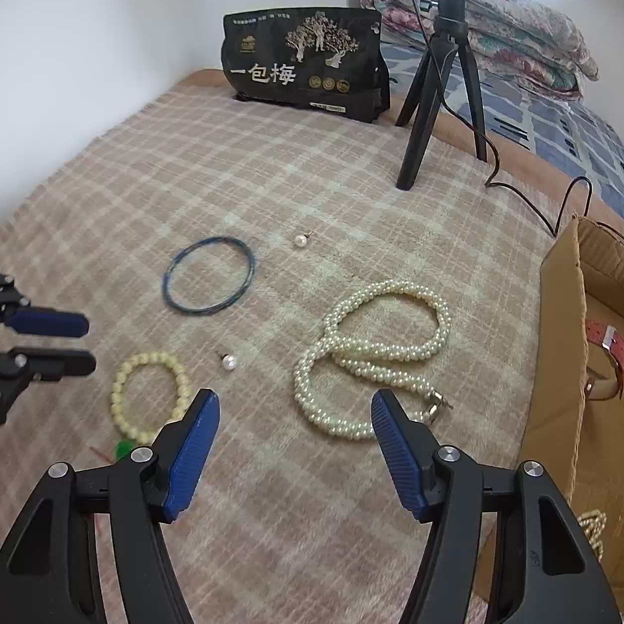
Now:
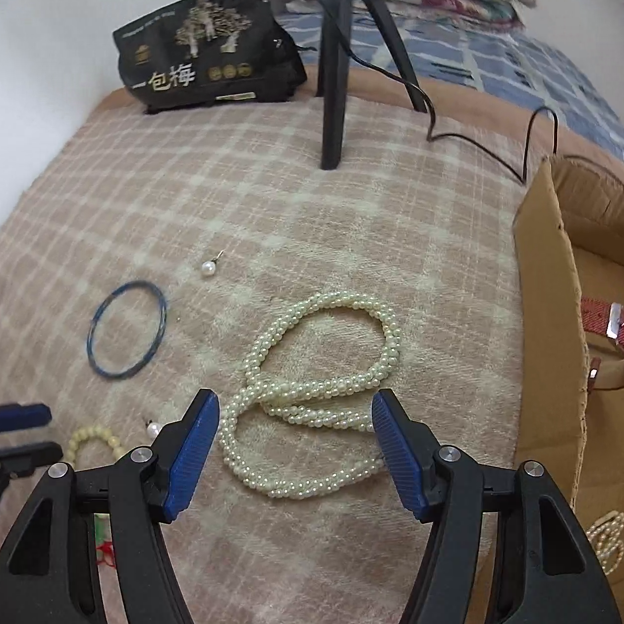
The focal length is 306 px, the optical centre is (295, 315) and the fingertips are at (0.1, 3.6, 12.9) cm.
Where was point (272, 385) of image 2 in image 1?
[349, 339]
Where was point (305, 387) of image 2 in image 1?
[375, 346]
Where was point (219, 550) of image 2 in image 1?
[267, 483]
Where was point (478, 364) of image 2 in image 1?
[503, 360]
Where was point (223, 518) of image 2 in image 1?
[280, 451]
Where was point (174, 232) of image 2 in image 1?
[267, 205]
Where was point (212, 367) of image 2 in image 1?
[294, 319]
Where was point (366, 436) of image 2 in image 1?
[414, 397]
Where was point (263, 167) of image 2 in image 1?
[351, 174]
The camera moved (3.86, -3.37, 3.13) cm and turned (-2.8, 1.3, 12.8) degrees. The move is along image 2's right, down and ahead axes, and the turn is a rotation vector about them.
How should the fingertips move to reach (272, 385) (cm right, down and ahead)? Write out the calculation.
In image 1: (349, 339)
Lens distortion: small
Corrected for the turn = (349, 339) rotated by (2.8, -1.3, -12.8) degrees = (344, 312)
Parallax in y = 312 - 385 = -73 px
Pixels from centre = 312 - 315 = -3 px
Depth = (focal length * move down - pixels from centre * move ahead) / parallax = (306 * (-3.37) - (-3) * 3.13) / (-73) = (-1031.22 - (-9.39)) / (-73) = -1021.83 / (-73) = 14.0 cm
Right of the camera = (x - centre x) * depth / focal length = (272 - 295) * 14.0 / 306 = -1.1 cm
Down from the camera = (y - centre y) * depth / focal length = (385 - 315) * 14.0 / 306 = 3.2 cm
Offset = (right, down, depth) - fingertips = (-1.1, 3.2, 14.0) - (0.1, 3.6, 12.9) = (-1.2, -0.4, 1.1) cm
Between the fingers? maybe
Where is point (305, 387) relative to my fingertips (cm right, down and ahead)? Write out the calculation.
In image 1: (375, 346)
Lens distortion: small
Corrected for the turn = (375, 346) rotated by (2.8, -1.3, -12.8) degrees = (371, 313)
Parallax in y = 313 - 387 = -74 px
Pixels from centre = 313 - 315 = -2 px
Depth = (focal length * move down - pixels from centre * move ahead) / parallax = (306 * (-3.37) - (-2) * 3.13) / (-74) = (-1031.22 - (-6.26)) / (-74) = -1024.96 / (-74) = 13.9 cm
Right of the camera = (x - centre x) * depth / focal length = (305 - 295) * 13.9 / 306 = 0.5 cm
Down from the camera = (y - centre y) * depth / focal length = (387 - 315) * 13.9 / 306 = 3.3 cm
Offset = (right, down, depth) - fingertips = (0.5, 3.3, 13.9) - (0.1, 3.6, 12.9) = (0.4, -0.3, 1.0) cm
Between the fingers? maybe
